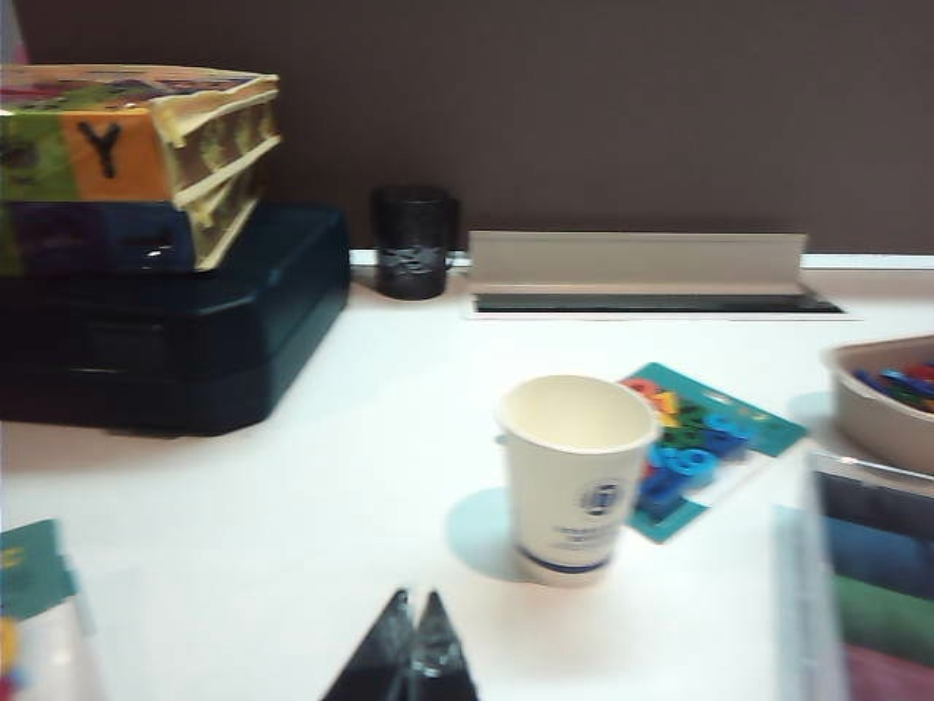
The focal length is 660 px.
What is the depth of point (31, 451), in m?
0.409
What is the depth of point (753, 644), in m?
0.298
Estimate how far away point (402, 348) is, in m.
0.560
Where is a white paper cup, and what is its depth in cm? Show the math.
Location: (581, 434)
Endpoints: (572, 376), (598, 575)
Size in the image = sqrt((598 - 572)**2 + (575 - 376)**2) = 201 px
Real size ~ 9.8 cm
Distance = focal length * real size / size in the image = 660 * 9.8 / 201 = 32.2 cm
